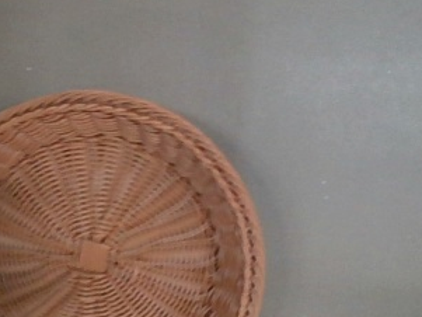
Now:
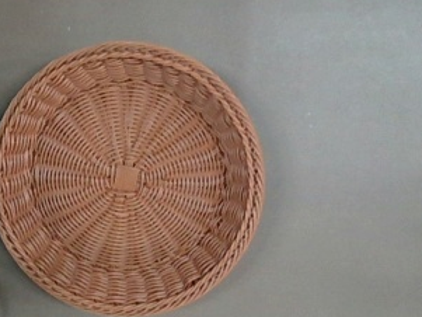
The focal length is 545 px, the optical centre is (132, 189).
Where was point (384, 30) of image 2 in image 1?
out of view
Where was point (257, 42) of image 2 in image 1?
[261, 92]
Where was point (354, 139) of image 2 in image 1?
[380, 216]
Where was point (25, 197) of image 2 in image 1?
out of view
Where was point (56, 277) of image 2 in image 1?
out of view
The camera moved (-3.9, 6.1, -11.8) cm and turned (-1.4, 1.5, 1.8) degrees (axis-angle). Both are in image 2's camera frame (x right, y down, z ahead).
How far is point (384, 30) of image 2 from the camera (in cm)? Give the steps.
In image 1: out of view, so can't triangulate
Depth by eye ≈ 58.9 cm
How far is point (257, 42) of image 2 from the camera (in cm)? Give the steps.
In image 1: (261, 92)
Lens distortion: small
Corrected for the turn = (261, 92) rotated by (1.4, -1.5, -1.8) degrees = (243, 75)
Shift in y = 75 - 42 = 33 px
Pixels from centre = 75 - 189 = -114 px
Depth = (focal length * move down - pixels from centre * move ahead) / shift = (545 * 6.1 - (-114) * (-11.8)) / 33 = (3324.5 - 1345.2) / 33 = 1979.3 / 33 = 60.0 cm
